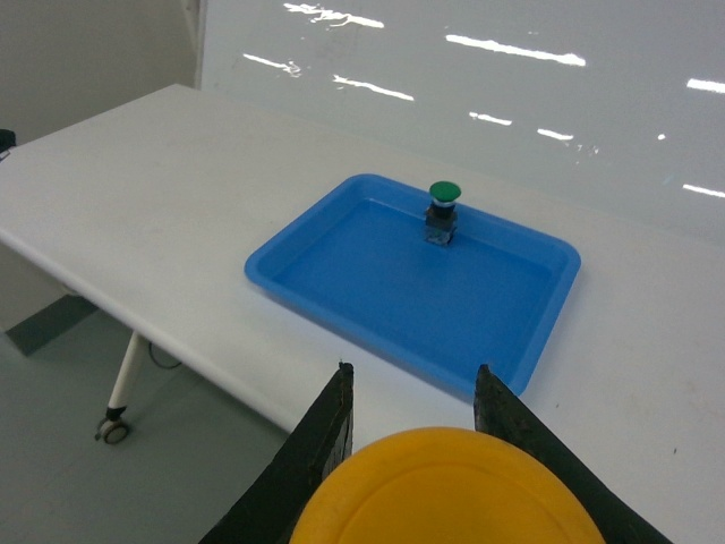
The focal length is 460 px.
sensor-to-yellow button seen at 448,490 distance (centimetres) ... 6
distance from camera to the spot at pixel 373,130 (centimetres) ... 79
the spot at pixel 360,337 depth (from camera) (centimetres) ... 43
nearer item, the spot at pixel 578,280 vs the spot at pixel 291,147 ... spot at pixel 578,280
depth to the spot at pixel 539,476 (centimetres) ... 7
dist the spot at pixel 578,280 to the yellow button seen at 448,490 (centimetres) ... 53
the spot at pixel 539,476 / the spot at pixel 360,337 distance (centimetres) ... 37
